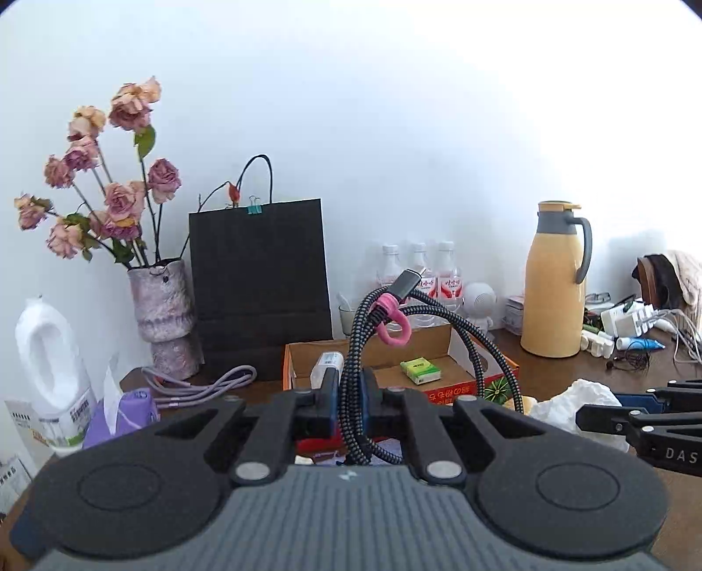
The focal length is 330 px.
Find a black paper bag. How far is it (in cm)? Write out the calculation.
Position in the image: (259, 268)
Endpoints: (254, 213), (268, 379)
Size in the image = sqrt((268 - 254)^2 + (379 - 213)^2) = 167 px
Real size ≈ 31.4 cm
Depth = focal length * real size / size in the image = 330 * 31.4 / 167 = 62.0 cm
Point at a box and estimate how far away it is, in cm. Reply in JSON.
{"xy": [439, 344], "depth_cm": 63.9}
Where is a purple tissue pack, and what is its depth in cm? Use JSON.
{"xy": [137, 413], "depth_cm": 34.6}
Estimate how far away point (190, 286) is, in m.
0.625
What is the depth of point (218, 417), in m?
0.080
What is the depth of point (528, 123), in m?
0.686
